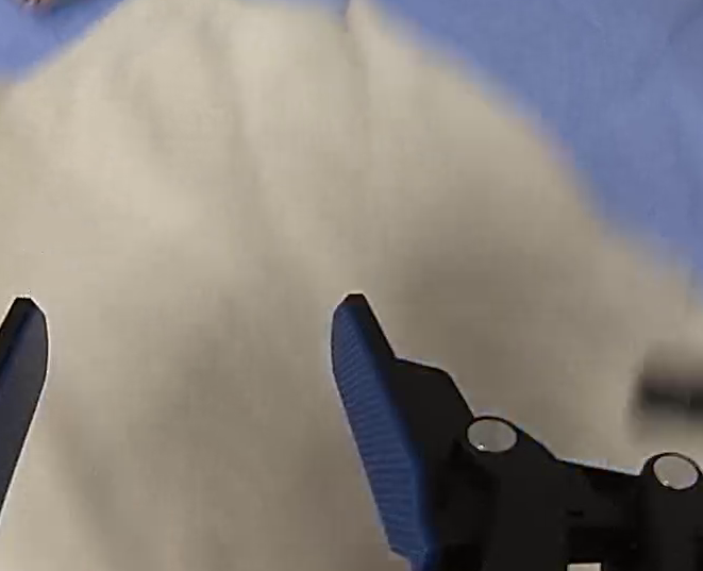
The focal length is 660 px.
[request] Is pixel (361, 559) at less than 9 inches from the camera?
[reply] Yep
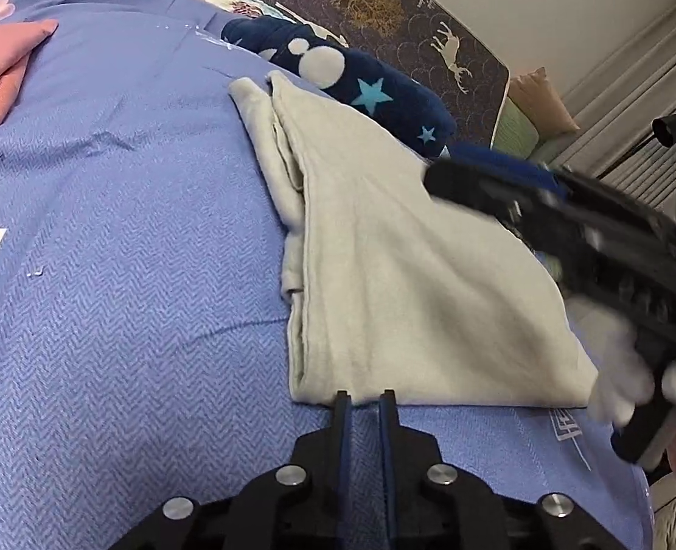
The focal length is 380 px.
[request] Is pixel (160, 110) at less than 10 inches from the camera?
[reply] Yep
